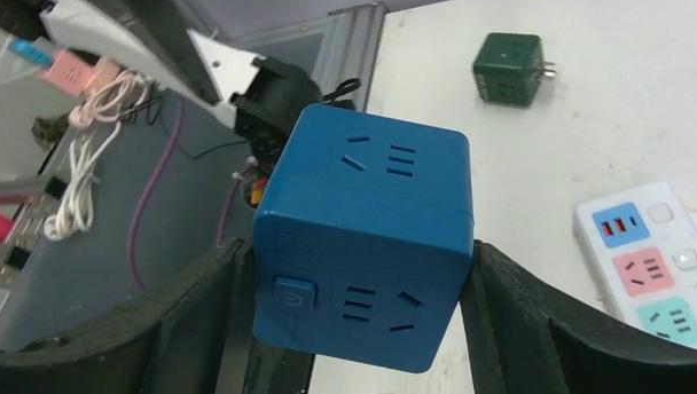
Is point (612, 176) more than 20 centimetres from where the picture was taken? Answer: Yes.
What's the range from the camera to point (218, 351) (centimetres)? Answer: Close to 10.9 centimetres.
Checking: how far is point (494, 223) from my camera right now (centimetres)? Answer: I'd say 47.0 centimetres.
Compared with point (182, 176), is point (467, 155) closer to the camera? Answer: Yes.
